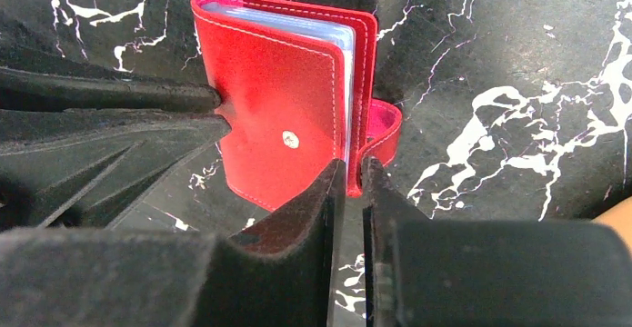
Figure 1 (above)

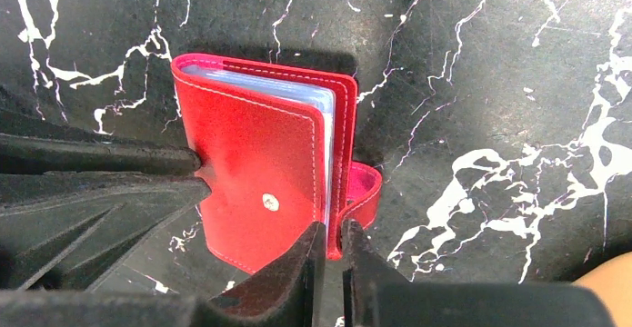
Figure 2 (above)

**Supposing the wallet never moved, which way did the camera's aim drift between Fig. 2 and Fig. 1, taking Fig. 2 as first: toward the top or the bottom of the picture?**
The bottom.

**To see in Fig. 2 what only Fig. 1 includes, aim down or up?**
Down.

